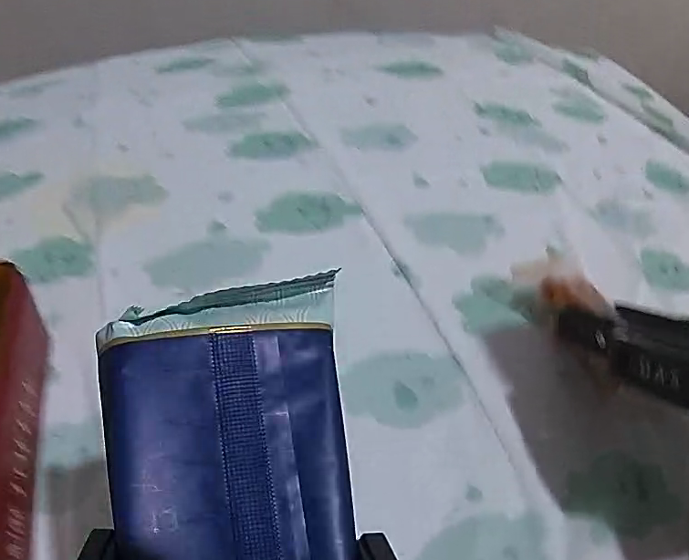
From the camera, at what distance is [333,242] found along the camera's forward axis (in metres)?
0.344

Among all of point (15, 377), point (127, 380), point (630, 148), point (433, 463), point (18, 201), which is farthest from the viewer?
point (630, 148)

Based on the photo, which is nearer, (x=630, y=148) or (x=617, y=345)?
(x=617, y=345)

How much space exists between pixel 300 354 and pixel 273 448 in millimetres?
20

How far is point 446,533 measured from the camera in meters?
0.211

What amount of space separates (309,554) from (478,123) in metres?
0.466

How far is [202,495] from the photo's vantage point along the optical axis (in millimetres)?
95

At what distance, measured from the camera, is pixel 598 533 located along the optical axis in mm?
216

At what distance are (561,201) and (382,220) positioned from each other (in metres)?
0.154

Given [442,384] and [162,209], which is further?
[162,209]

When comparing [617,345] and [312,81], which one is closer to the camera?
[617,345]

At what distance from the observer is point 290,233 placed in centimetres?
34.6

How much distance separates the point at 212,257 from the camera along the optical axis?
0.324m

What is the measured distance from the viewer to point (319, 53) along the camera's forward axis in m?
0.601

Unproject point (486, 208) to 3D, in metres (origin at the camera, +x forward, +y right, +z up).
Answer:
(0.389, 0.101, 0.053)

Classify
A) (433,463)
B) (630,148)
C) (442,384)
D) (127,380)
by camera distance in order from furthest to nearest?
(630,148)
(442,384)
(433,463)
(127,380)

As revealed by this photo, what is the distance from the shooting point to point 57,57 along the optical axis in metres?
1.106

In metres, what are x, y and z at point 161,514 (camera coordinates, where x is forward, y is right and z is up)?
(0.092, -0.033, -0.043)

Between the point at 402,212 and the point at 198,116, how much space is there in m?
0.210

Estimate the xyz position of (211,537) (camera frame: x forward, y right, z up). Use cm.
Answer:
(9.2, -2.3, -4.6)

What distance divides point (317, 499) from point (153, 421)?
3.5 centimetres

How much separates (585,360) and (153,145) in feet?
1.136

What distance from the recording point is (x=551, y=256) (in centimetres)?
35.7
